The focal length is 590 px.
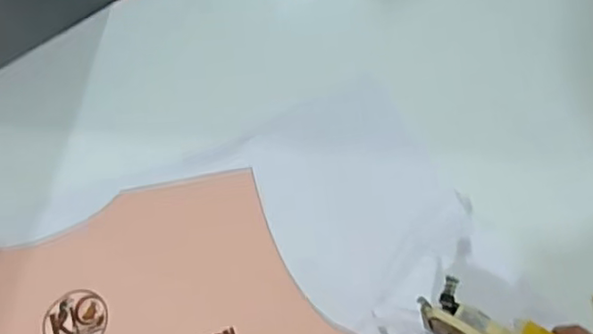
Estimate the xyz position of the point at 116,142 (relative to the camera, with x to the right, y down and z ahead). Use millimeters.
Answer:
(-243, -35, 788)

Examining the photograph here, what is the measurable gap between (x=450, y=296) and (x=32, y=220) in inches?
19.37

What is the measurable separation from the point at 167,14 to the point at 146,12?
31 mm

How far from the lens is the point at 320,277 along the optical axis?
686 millimetres

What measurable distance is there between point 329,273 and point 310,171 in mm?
149

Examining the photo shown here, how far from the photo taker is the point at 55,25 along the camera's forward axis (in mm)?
803

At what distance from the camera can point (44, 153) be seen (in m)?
0.755

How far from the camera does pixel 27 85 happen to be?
787 mm

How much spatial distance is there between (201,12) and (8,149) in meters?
0.321

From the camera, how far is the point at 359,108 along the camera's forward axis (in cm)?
84.5

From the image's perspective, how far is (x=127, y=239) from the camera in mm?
672

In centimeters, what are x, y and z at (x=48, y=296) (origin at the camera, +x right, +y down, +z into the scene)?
(-27.3, 14.0, 65.9)

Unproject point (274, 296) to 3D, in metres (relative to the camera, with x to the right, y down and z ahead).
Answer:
(-0.025, 0.137, 0.662)

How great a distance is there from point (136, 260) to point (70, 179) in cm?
16.7

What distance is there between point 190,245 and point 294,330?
14.6 centimetres

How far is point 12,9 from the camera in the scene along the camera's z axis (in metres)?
0.752

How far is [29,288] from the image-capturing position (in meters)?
0.662

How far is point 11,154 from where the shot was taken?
742 millimetres
